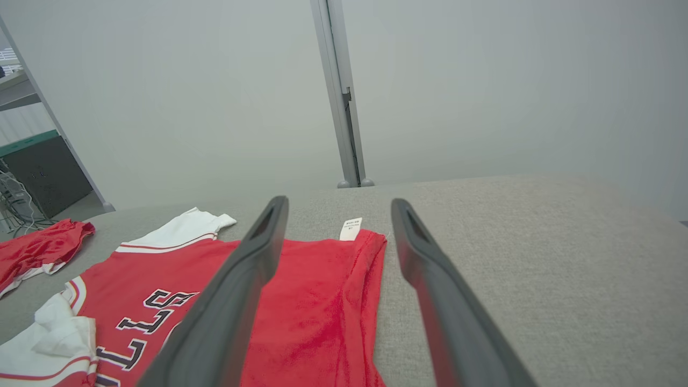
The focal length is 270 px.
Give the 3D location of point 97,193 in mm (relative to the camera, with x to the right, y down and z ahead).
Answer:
(-964, 12, 1005)

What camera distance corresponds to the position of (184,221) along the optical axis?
45.2cm

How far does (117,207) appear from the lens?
102.5 cm

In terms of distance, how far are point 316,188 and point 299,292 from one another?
22.27 inches

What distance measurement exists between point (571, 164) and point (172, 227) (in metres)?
0.89

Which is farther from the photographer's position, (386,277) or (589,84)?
(589,84)

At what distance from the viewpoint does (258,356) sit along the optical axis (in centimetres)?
20.0

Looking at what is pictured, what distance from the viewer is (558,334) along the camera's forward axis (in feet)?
0.62

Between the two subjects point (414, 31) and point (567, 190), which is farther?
point (414, 31)

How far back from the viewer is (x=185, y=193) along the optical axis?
92.0cm

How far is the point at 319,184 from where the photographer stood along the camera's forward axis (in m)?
0.80

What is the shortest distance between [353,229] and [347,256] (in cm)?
4.1

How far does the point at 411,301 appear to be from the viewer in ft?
0.76

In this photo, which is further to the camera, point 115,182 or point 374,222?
point 115,182

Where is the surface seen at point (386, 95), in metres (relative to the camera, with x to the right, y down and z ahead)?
(0.111, -0.232, 0.644)

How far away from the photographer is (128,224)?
492 mm

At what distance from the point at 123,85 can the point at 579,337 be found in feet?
3.58

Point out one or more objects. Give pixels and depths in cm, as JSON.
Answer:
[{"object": "jersey", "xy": [317, 300], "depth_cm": 24.3}]
